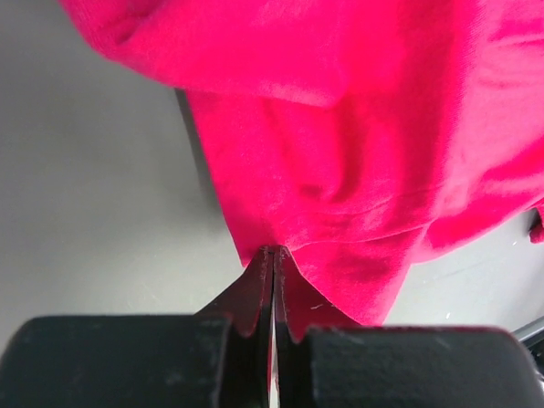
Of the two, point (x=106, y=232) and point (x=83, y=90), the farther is point (x=106, y=232).
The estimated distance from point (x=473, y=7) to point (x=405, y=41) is 2.0 cm.
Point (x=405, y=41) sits 11.2 cm from the camera.
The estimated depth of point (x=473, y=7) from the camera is 9.9 cm.
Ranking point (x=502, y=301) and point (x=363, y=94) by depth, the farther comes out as point (x=502, y=301).
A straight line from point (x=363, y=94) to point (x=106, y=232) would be 10.8 cm long.
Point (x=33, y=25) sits 9.3 cm from the camera.
